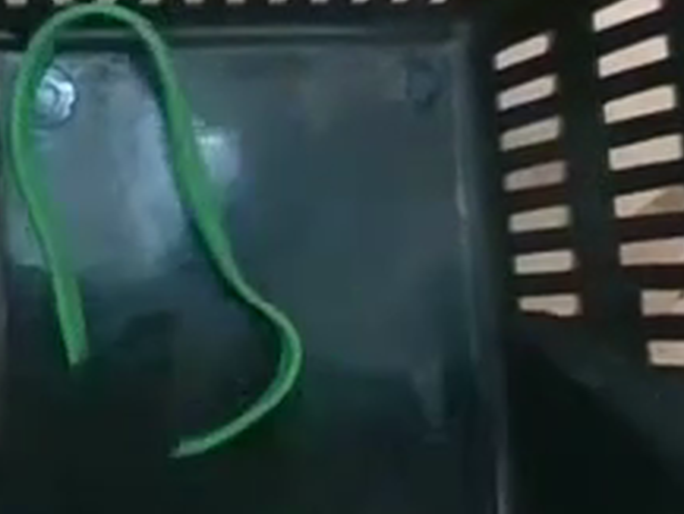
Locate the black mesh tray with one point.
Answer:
[272, 197]

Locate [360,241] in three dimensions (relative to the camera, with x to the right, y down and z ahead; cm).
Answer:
(0.3, -0.3, 17.2)

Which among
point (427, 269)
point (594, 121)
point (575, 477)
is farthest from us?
point (427, 269)

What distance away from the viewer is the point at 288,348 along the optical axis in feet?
0.544

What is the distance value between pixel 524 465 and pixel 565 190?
46 mm

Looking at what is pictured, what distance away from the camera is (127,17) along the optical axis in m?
0.156

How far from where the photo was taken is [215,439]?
162mm

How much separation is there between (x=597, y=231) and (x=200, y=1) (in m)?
0.071

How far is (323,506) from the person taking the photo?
6.62 inches

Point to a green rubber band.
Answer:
(200,206)

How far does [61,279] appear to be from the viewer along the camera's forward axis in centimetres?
15.6

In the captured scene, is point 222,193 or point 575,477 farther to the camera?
point 222,193

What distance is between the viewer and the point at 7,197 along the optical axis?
6.13 inches

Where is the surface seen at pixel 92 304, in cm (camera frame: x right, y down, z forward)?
(-3.9, 0.7, 15.9)

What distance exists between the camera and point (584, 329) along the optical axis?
0.160 metres

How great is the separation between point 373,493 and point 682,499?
0.333ft

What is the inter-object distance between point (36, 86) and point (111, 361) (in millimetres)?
45

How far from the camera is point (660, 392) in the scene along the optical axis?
8.8 cm

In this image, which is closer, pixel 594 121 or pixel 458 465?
pixel 594 121
